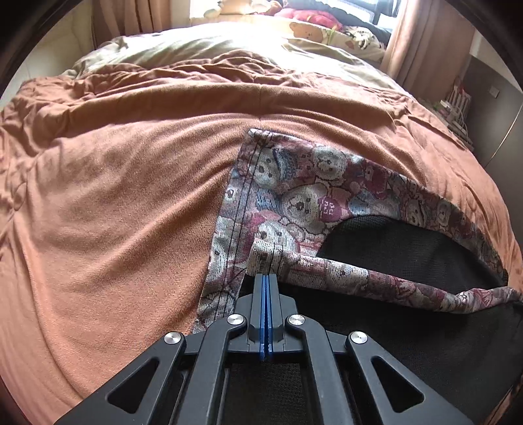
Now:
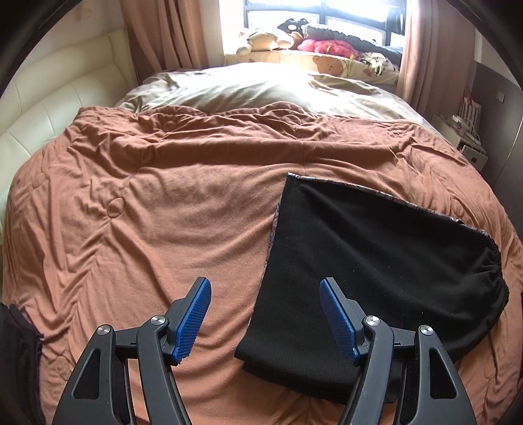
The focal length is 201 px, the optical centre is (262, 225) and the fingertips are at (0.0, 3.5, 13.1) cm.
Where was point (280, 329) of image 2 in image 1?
out of view
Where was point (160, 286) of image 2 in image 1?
[39, 317]
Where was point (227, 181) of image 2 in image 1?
[131, 142]
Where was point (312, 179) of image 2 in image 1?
[276, 135]
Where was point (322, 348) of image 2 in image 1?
out of view
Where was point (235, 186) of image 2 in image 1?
[141, 148]
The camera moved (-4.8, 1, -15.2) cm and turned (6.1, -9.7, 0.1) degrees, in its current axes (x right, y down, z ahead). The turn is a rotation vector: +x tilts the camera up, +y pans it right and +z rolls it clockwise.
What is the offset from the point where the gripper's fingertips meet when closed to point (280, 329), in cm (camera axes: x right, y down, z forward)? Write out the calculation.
Match in image 1: out of view, so can't triangulate
Estimated depth ≈ 21.4 cm
Right of the camera ≈ 2.1 cm
Down from the camera ≈ 12.2 cm
From the fingertips = (right, down, depth) - fingertips = (2.1, 12.2, 21.4) - (0.0, 3.5, 13.1) = (2.1, 8.7, 8.3) cm
If I closed now, would that point be between the fingertips? no
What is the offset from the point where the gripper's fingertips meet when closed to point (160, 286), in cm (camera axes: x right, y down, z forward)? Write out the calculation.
Match in image 1: (39, 317)
Lens distortion: too large to triangulate
Estimated depth ≈ 25.5 cm
Right of the camera ≈ -14.7 cm
Down from the camera ≈ 8.7 cm
From the fingertips = (right, down, depth) - fingertips = (-14.7, 8.7, 25.5) - (0.0, 3.5, 13.1) = (-14.7, 5.2, 12.4) cm
If I closed now, would that point be between the fingertips? no
